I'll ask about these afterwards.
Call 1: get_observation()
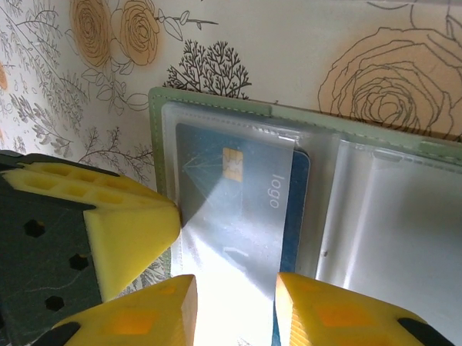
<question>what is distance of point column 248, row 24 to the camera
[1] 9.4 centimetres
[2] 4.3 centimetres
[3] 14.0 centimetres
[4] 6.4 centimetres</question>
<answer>1</answer>
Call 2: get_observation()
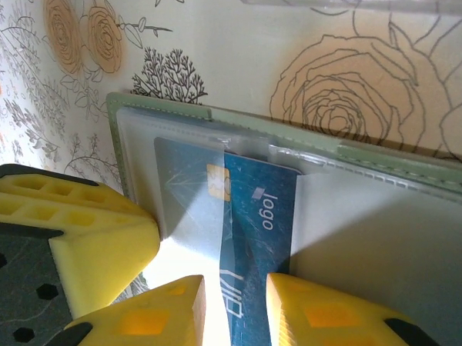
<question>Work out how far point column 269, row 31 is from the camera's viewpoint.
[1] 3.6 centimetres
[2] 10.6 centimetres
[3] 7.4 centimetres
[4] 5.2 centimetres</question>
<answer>3</answer>
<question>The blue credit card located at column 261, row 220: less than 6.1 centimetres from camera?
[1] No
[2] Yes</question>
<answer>1</answer>
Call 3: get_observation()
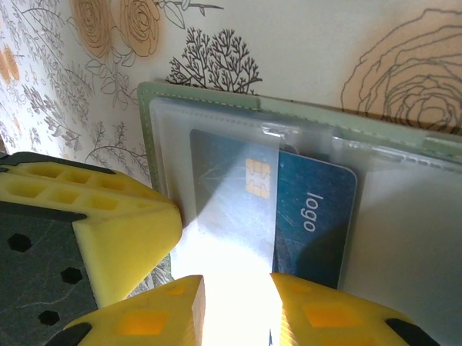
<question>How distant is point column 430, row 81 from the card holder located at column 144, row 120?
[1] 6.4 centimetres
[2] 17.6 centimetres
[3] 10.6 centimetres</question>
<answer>3</answer>
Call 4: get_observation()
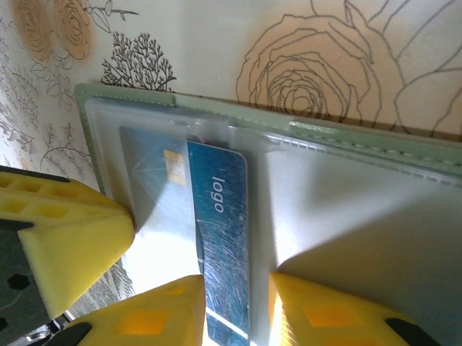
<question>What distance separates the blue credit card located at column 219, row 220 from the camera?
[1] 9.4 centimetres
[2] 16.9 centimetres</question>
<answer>1</answer>
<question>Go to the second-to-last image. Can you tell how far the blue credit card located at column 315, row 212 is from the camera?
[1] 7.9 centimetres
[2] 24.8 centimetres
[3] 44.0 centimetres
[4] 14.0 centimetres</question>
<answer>1</answer>
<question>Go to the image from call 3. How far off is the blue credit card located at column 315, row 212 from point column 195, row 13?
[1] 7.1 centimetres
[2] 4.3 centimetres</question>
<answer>1</answer>
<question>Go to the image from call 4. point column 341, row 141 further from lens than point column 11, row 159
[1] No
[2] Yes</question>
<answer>1</answer>
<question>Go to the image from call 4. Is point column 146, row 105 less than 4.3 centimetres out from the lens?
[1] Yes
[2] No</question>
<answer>2</answer>
